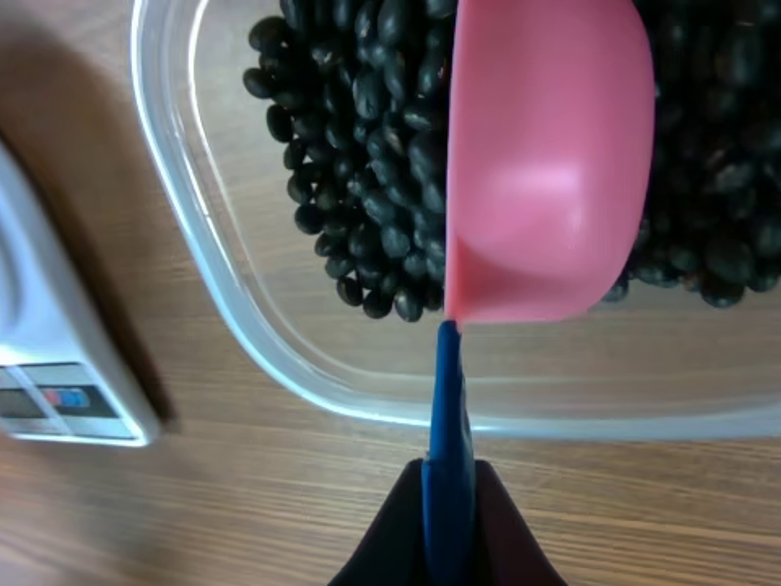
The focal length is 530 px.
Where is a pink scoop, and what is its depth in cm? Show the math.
Pixel: (552, 95)
Edges: (450, 159), (650, 162)
Span in the image = √((650 - 450)² + (162 - 159)²) = 200 px
Physical span ≈ 3.7 cm
Distance = focal length × physical span / span in the image = 530 × 3.7 / 200 = 9.8 cm
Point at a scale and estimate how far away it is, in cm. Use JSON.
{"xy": [25, 347], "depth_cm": 28.6}
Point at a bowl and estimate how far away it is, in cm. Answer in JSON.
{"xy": [661, 368], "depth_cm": 17.8}
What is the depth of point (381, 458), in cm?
25.0
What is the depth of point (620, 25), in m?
0.094
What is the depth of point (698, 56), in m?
0.110
